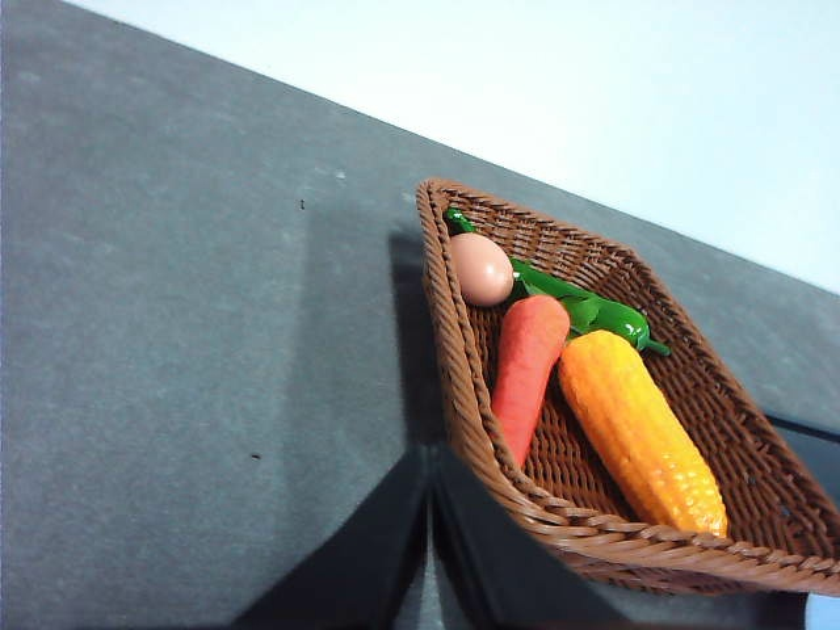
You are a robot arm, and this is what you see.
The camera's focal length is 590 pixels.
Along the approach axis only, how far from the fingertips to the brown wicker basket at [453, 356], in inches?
5.4 in

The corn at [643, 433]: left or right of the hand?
right

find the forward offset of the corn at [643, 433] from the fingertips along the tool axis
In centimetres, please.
15.5 cm

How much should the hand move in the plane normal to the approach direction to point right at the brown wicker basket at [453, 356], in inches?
0.4 in to the right, 1.5 in down

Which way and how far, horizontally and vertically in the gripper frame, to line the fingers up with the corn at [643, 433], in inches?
4.2 in to the right, 3.5 in down

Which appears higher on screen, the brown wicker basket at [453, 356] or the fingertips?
the brown wicker basket at [453, 356]

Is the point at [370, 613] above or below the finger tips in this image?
below

